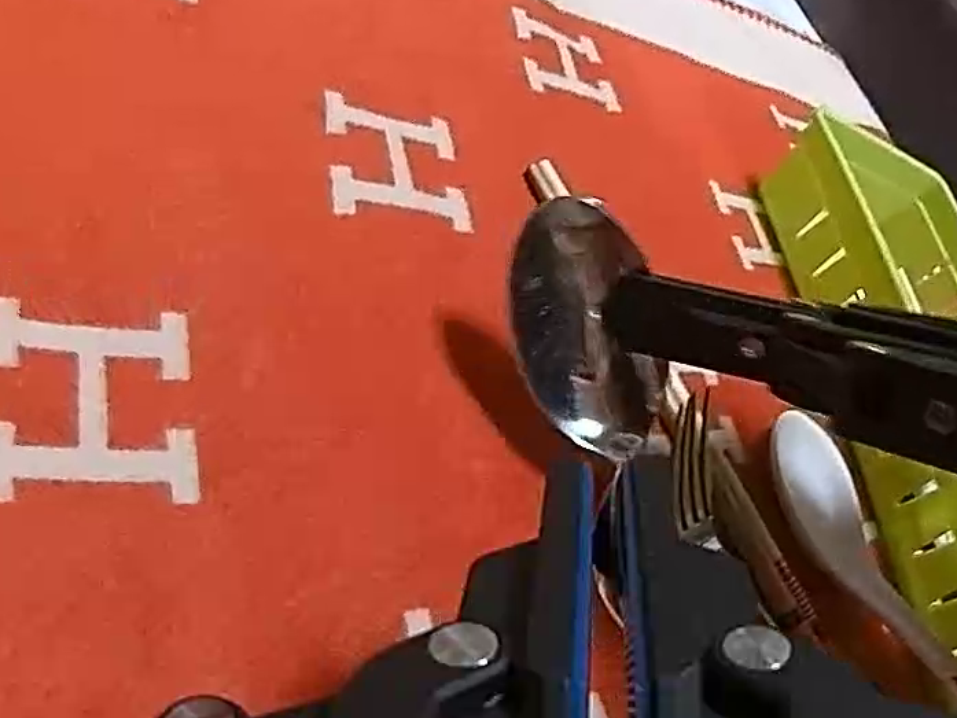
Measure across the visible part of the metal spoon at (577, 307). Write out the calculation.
Physical size: about 6.9 cm
Edges: (563, 195), (597, 456)
Size in pixels = sqrt((597 - 563)^2 + (456 - 195)^2) = 263 px
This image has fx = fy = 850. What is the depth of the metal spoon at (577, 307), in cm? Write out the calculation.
Distance from the camera = focal length * physical size / size in pixels = 850 * 6.9 / 263 = 22.3 cm
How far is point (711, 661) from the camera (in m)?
0.078
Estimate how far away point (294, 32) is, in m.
0.246
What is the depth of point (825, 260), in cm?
33.9
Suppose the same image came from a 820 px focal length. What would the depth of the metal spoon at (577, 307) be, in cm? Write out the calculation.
Distance from the camera = focal length * physical size / size in pixels = 820 * 6.9 / 263 = 21.5 cm
